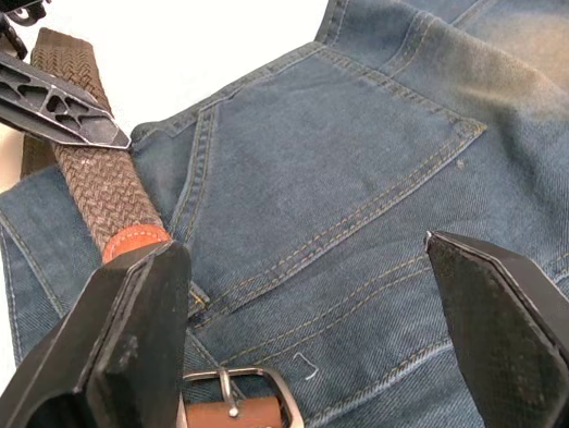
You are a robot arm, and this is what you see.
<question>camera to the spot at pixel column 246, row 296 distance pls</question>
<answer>20.0 cm</answer>
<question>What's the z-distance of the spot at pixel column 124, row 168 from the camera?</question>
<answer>22.4 cm</answer>
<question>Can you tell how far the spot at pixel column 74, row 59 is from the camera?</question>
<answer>24.9 cm</answer>
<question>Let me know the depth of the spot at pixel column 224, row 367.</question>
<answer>17.5 cm</answer>
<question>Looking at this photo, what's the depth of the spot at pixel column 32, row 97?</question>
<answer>20.9 cm</answer>
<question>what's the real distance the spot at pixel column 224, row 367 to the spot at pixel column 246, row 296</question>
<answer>3.6 cm</answer>
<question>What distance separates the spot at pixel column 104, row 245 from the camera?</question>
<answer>19.3 cm</answer>
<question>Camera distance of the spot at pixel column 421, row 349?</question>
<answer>17.4 cm</answer>
